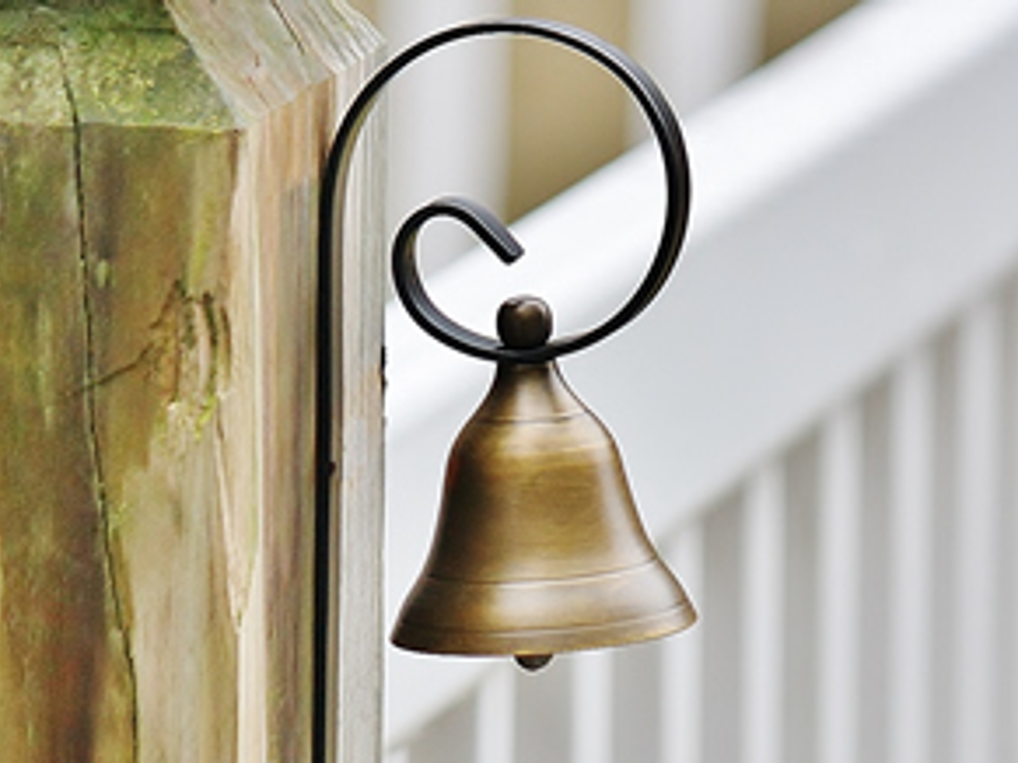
### Give the 3D distance separating the iron scroll curl at (323, 554) and the bell flare rim at (543, 635).
5.1 cm or so.

### the camera and the brass bell less than 57 cm apart?
No.

### What's the z-distance of the bell flare rim from the camera?
Looks like 73.1 cm.

